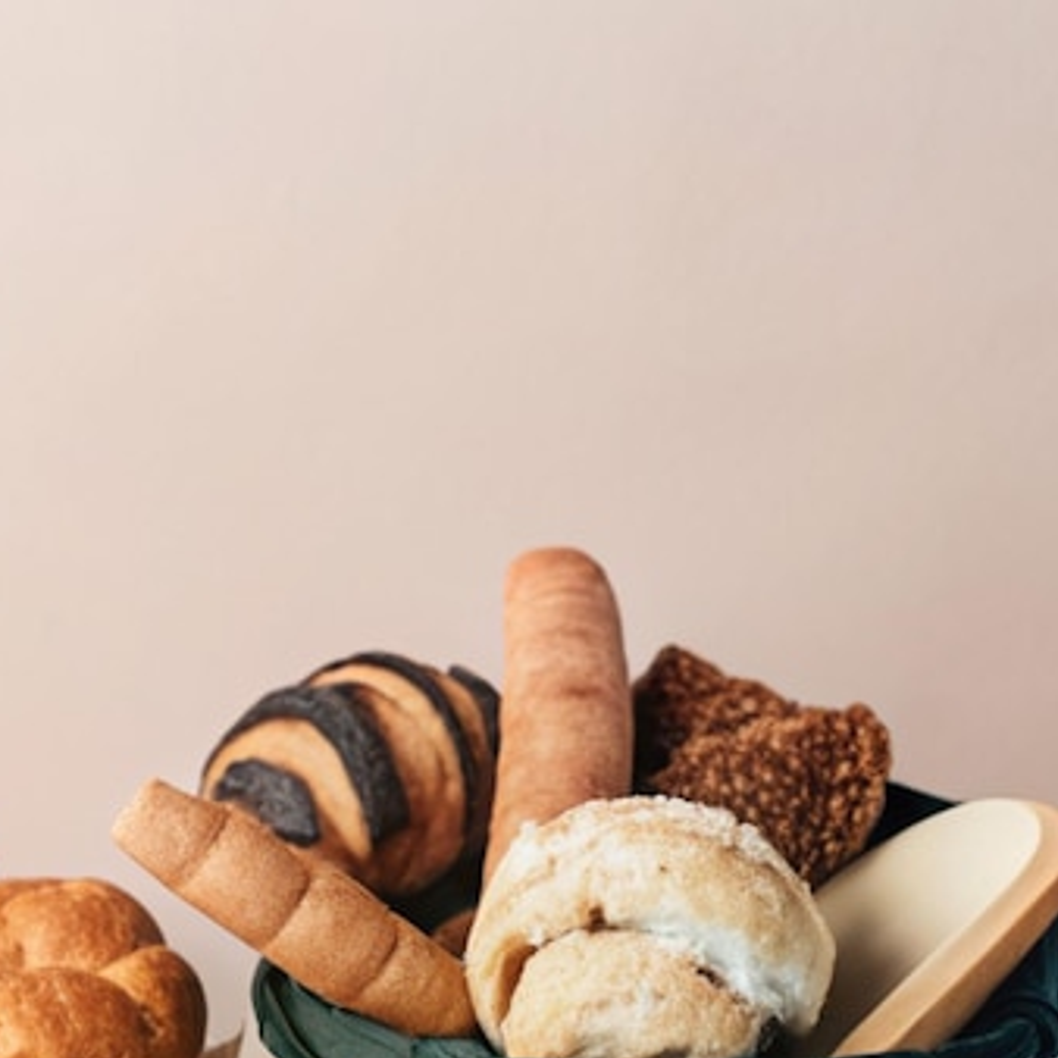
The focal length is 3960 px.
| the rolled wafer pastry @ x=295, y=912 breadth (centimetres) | 3.1 |
